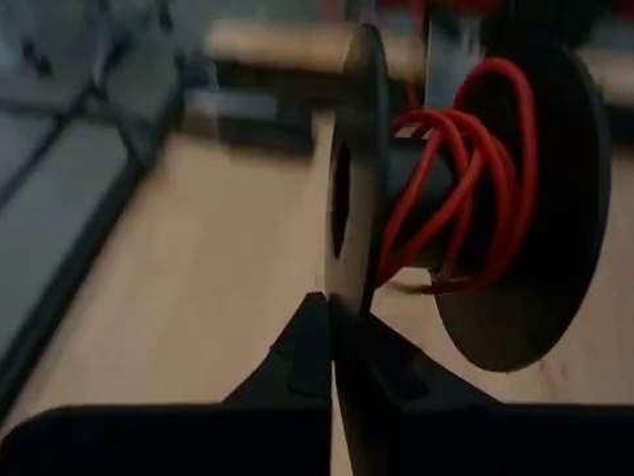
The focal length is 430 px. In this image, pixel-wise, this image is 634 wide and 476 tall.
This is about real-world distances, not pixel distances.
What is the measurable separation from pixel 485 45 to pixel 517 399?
0.338 metres

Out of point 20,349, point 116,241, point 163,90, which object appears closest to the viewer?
point 20,349

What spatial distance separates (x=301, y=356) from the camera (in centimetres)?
7.2

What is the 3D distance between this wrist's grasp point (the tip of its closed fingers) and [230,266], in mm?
287

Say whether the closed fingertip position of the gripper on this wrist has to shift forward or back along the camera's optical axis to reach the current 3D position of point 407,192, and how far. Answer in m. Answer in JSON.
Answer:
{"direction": "back", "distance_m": 0.019}

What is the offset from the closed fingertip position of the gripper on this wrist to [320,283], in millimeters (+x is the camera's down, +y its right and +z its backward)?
(20, -3, -265)

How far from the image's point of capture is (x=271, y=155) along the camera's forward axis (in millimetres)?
470

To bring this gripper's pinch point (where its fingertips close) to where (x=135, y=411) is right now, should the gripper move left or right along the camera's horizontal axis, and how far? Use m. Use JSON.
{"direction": "left", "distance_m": 0.020}

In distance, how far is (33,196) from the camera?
145.0 cm

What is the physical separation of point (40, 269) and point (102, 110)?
76.8cm

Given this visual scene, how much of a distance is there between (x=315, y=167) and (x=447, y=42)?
0.261 m

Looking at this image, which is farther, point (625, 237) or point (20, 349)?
point (625, 237)

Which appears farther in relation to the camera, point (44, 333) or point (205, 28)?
point (205, 28)

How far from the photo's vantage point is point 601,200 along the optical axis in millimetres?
77

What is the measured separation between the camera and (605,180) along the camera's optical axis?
77 millimetres

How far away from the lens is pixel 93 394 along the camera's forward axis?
0.314 metres

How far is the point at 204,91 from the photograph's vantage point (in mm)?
512

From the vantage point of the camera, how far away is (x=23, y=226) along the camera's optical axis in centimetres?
137.3

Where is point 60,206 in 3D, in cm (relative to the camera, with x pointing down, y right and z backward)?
(-10.7, -88.6, -142.3)

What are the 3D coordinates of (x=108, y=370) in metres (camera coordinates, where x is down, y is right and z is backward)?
(0.104, -0.164, -0.325)

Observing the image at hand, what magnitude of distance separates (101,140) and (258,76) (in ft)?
4.379

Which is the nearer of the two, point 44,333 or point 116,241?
point 44,333

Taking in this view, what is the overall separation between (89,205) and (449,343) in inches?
55.62

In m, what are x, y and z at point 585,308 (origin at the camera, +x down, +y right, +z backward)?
(0.059, 0.225, -0.366)

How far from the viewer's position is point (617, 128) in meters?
0.469

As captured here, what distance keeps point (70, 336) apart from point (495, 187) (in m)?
0.359

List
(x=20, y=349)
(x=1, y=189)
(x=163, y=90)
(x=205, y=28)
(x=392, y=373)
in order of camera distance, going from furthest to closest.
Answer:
(x=205, y=28) → (x=163, y=90) → (x=1, y=189) → (x=20, y=349) → (x=392, y=373)
